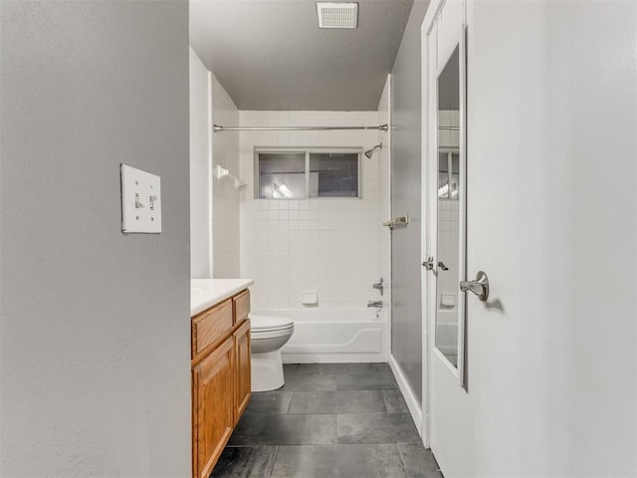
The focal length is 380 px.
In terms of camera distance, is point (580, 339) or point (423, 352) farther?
point (423, 352)

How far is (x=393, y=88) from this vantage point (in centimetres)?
285

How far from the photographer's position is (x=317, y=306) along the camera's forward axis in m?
3.76

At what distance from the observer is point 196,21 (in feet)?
7.39

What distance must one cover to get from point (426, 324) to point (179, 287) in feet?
4.30

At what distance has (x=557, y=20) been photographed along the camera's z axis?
639 millimetres

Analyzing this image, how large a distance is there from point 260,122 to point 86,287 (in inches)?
136

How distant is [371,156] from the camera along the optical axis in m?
3.71

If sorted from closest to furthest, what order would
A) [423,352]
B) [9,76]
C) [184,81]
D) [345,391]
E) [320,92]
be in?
[9,76] → [184,81] → [423,352] → [345,391] → [320,92]

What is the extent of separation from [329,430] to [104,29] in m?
1.99

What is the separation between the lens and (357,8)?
6.82 ft

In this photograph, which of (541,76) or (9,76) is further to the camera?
(541,76)

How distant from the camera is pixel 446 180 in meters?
1.55

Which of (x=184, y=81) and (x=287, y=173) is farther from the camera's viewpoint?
(x=287, y=173)

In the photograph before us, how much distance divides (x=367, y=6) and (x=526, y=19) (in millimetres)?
1582

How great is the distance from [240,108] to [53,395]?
3591mm

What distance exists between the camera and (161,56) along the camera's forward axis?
780mm

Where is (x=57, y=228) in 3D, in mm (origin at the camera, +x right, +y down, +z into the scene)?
(-322, -13, 475)

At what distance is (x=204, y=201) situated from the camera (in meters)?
2.91

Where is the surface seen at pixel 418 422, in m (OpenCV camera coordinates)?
(0.51, 0.94, 1.97)

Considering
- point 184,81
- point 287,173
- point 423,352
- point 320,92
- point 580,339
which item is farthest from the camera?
point 287,173

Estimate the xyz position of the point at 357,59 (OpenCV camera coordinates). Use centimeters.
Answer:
(27, -125, 268)

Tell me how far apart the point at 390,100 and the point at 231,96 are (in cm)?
142
